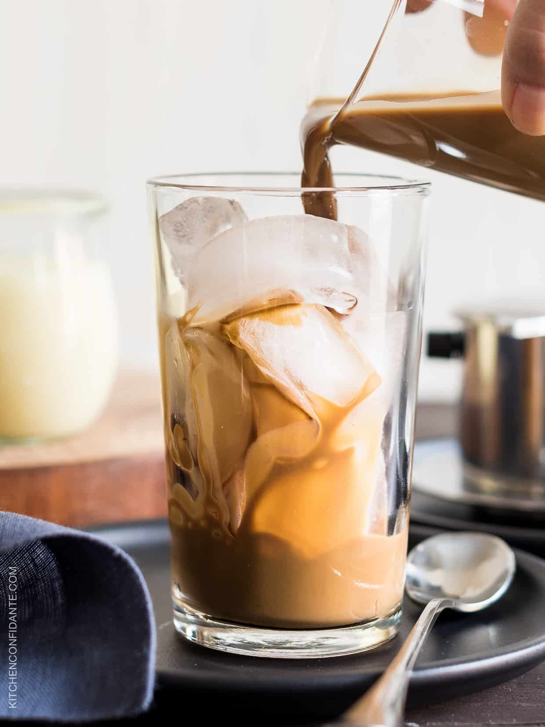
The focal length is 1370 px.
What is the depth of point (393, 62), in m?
0.361
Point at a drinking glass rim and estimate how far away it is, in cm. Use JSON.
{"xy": [288, 191], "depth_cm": 32.8}
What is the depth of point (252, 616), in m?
0.345
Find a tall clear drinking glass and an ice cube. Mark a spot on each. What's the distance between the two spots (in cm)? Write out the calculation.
Tall clear drinking glass: pixel (290, 406), depth ≈ 33.7 cm
Ice cube: pixel (285, 268), depth ≈ 33.4 cm
Offset in the image plane ≈ 3.4 cm
Depth offset = 33.7 − 33.4 = 0.3 cm
Straight-line distance = √(offset in the image plane² + depth offset²) = √(3.4² + 0.3²) = 3.4 cm
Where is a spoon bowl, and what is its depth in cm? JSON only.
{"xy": [460, 570], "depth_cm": 39.8}
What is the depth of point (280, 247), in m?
0.334
